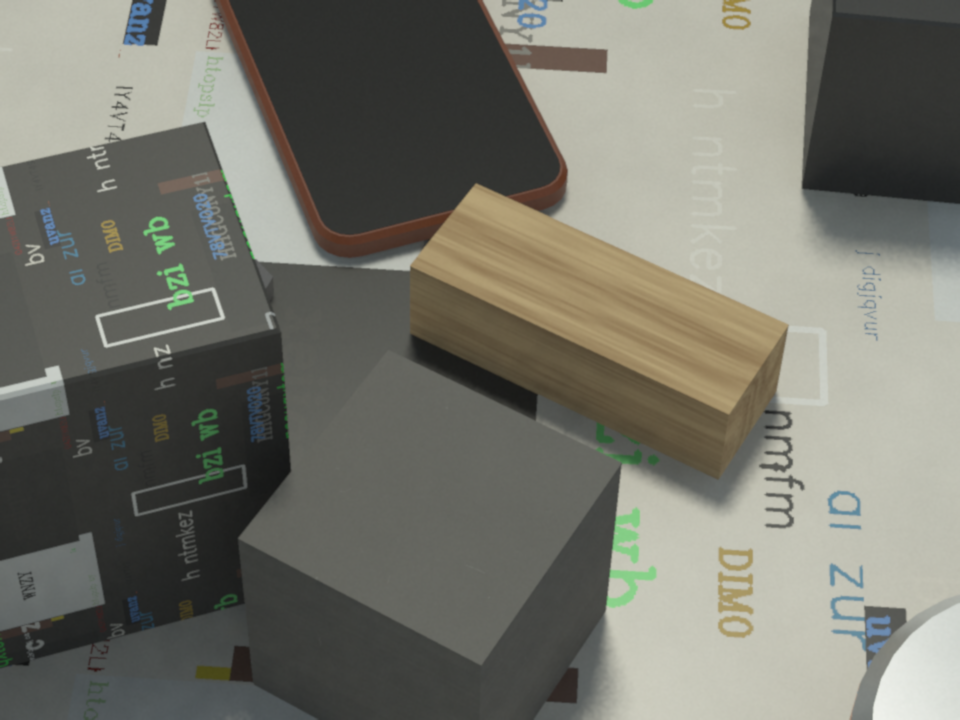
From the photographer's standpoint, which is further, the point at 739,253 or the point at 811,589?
the point at 739,253

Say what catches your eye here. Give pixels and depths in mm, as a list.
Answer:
- cube (428, 557): 509 mm

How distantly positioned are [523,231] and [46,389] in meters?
0.158

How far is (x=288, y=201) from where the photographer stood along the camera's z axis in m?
0.647

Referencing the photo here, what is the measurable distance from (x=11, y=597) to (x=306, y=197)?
149mm

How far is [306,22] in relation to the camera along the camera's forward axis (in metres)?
0.677

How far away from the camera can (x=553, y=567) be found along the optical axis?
511mm

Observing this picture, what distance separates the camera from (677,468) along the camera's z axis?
23.47 inches

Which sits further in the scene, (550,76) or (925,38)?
(550,76)

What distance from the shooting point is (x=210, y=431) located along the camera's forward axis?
515mm

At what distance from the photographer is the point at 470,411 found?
53.2 centimetres

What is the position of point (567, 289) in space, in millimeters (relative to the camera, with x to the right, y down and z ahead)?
(21, -17, 596)

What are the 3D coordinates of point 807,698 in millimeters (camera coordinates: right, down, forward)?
(74, 76, 557)

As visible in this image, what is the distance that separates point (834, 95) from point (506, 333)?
0.347ft

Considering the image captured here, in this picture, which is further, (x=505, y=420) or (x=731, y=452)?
(x=731, y=452)

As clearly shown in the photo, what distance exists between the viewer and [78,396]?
492 millimetres

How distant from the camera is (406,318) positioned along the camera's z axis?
62.3 cm

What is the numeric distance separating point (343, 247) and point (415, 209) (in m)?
0.021
